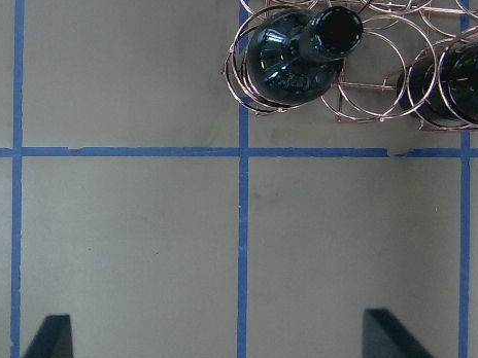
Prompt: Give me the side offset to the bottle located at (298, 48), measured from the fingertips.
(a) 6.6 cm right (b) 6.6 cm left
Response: a

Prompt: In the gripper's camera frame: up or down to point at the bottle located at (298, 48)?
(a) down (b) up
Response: b

